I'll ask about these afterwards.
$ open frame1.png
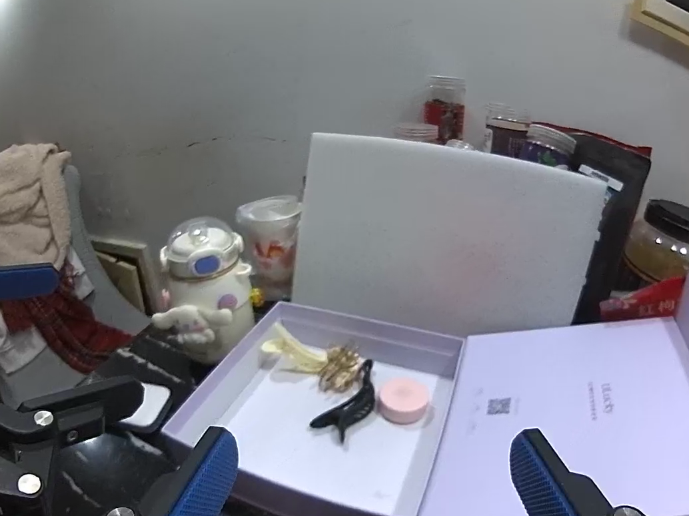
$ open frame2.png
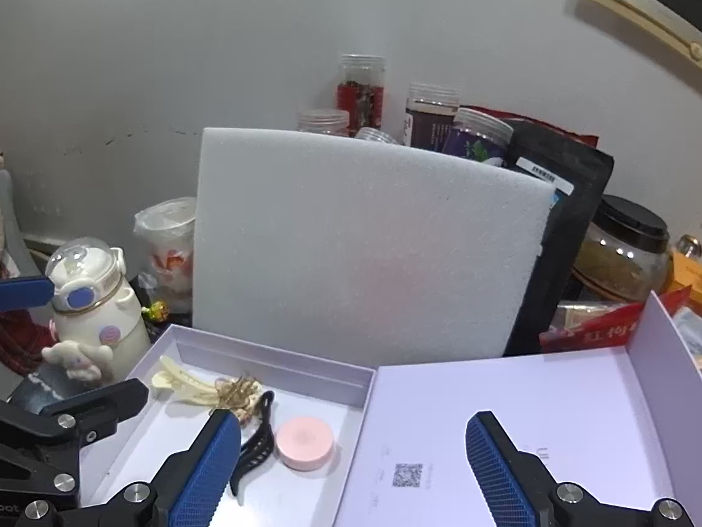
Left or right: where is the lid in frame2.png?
right
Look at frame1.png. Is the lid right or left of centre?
left
